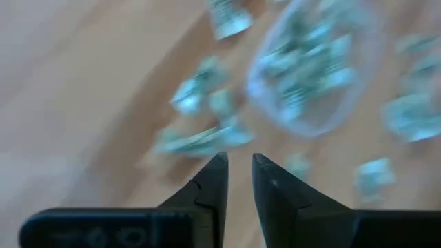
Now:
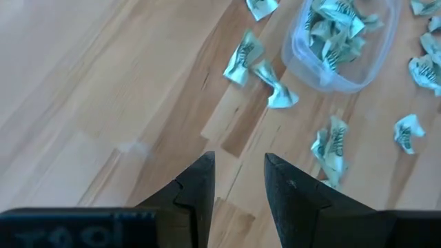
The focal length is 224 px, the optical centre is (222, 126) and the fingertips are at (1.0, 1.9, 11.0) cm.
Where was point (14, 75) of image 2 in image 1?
out of view
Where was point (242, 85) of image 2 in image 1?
[189, 116]
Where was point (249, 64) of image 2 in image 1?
[206, 91]
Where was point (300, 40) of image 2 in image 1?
[257, 74]
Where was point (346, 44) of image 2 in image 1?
[312, 83]
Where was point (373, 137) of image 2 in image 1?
[332, 180]
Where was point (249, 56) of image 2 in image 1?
[206, 82]
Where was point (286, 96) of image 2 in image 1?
[241, 131]
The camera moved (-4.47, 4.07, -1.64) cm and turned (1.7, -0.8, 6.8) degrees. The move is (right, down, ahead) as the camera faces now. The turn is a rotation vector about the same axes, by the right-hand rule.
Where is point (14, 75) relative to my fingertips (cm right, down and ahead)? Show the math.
In image 1: out of view, so can't triangulate
Estimated depth ~ 17.3 cm
Right of the camera ~ -16.3 cm
Down from the camera ~ -4.0 cm
From the fingertips = (right, down, depth) - fingertips = (-16.3, -4.0, 17.3) - (1.0, 1.9, 11.0) = (-17.3, -5.9, 6.3) cm
Between the fingers? no
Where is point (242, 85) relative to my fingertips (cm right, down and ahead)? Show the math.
In image 1: (189, 116)
Lens distortion: small
With the camera's turn undone = (189, 116) rotated by (-1.7, 0.8, -6.8) degrees = (192, 126)
Shift in x = 192 - 242 = -50 px
Pixels from centre = 192 - 222 = -30 px
Depth = (focal length * move right - pixels from centre * move ahead) / shift = (224 * (-4.47) - (-30) * (-1.64)) / (-50) = (-1001.28 - 49.2) / (-50) = -1050.48 / (-50) = 21.0 cm
Right of the camera = (x - centre x) * depth / focal length = (242 - 222) * 21.0 / 224 = 1.9 cm
Down from the camera = (y - centre y) * depth / focal length = (85 - 126) * 21.0 / 224 = -3.8 cm
From the fingertips = (right, down, depth) - fingertips = (1.9, -3.8, 21.0) - (1.0, 1.9, 11.0) = (0.9, -5.7, 10.0) cm
Between the fingers? no
